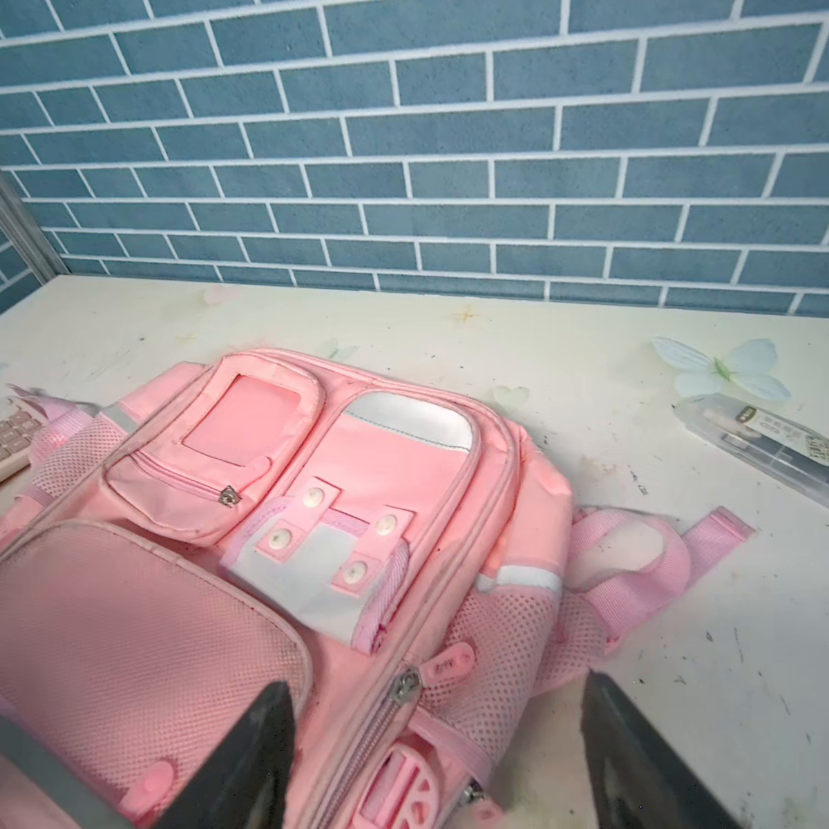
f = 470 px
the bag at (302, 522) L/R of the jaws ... Left
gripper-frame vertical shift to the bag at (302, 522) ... 9.4 centimeters down
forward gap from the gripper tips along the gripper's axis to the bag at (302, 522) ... 18.1 centimeters
